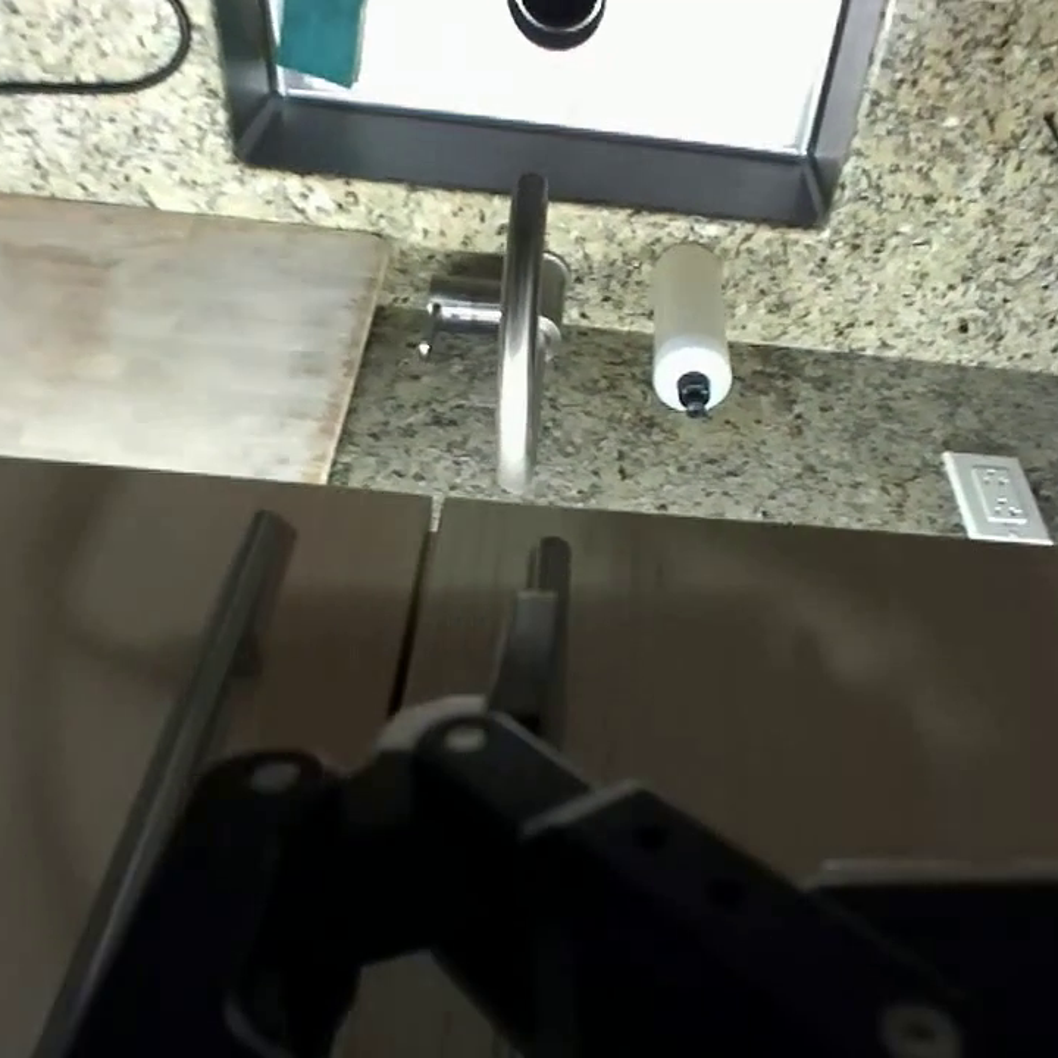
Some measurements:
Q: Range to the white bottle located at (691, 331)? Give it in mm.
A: 870 millimetres.
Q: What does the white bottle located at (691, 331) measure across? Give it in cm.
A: 6.0 centimetres.
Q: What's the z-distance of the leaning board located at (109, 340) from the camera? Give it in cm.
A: 83.3 centimetres.
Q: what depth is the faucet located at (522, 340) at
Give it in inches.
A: 25.5 inches.
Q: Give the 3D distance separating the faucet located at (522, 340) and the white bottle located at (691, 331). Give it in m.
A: 0.251 metres.
